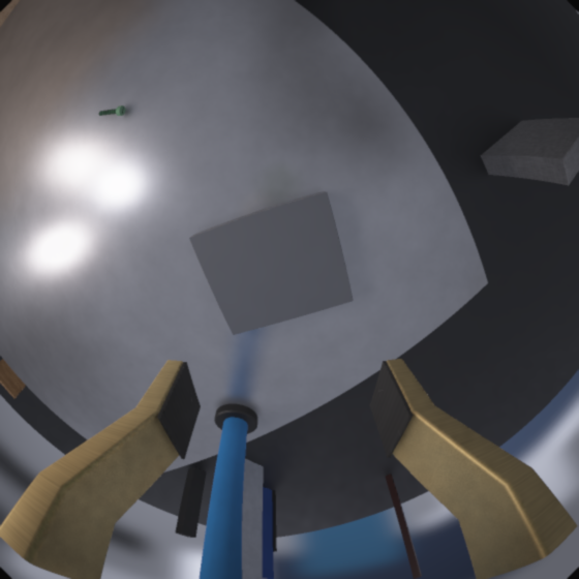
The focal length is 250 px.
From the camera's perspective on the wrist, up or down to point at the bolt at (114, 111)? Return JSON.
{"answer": "up"}
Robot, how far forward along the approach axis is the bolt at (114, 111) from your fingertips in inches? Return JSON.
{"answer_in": 9.6}
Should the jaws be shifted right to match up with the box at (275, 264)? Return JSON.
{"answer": false}
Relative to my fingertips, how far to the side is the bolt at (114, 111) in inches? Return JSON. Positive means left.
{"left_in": 9.3}
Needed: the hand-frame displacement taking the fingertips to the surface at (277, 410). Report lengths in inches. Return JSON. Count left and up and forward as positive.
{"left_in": 0.7, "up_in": -13.4, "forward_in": 10.5}
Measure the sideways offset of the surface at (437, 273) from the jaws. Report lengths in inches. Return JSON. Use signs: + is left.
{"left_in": -9.7}
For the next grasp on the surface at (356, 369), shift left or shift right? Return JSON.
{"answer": "right"}
